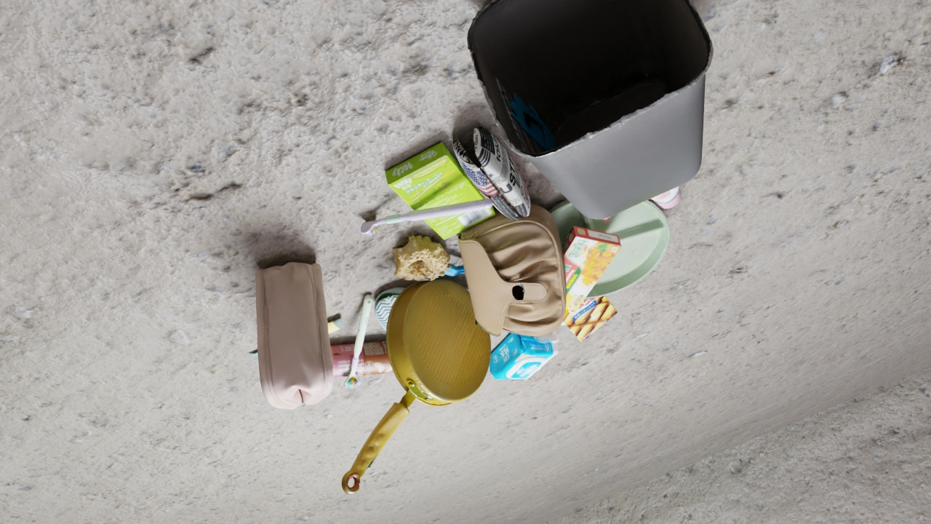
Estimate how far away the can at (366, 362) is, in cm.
117.7
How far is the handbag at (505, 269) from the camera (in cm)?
97.2
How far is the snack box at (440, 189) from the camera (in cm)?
87.8
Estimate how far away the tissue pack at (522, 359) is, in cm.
131.7
